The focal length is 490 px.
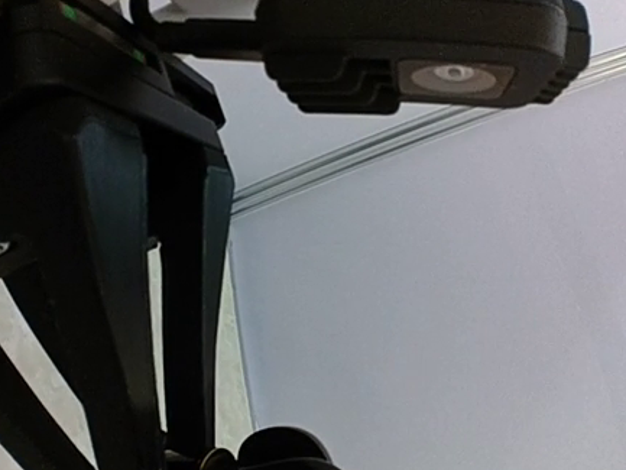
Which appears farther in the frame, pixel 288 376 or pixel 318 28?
pixel 288 376

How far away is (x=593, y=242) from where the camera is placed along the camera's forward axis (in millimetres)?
599

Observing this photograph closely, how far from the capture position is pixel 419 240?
2.307 ft

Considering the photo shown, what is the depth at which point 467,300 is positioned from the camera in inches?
25.29

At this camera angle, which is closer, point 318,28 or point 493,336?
point 318,28

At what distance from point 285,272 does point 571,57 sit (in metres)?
0.712

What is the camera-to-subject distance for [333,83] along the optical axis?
0.082 meters

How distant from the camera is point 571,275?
0.595m

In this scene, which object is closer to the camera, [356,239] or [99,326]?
[99,326]

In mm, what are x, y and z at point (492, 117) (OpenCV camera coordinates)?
(282, -187, 730)

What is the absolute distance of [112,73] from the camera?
75 millimetres

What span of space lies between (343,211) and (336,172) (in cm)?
7.3

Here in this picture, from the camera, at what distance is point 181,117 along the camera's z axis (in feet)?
0.323

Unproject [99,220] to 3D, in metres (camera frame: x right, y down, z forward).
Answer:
(-0.030, -0.002, 0.064)

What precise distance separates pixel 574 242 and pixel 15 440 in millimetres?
677

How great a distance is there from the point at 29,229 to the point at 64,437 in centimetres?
4.3

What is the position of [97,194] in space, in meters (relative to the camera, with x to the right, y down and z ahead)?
(-0.030, -0.006, 0.064)

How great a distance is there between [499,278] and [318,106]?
604mm

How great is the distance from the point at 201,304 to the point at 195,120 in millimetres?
41

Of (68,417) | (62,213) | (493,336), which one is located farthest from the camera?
(493,336)

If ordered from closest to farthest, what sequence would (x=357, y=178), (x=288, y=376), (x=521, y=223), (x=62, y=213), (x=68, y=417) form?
1. (x=62, y=213)
2. (x=68, y=417)
3. (x=521, y=223)
4. (x=288, y=376)
5. (x=357, y=178)

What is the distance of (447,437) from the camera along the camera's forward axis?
0.581 m

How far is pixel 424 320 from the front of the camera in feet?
2.151
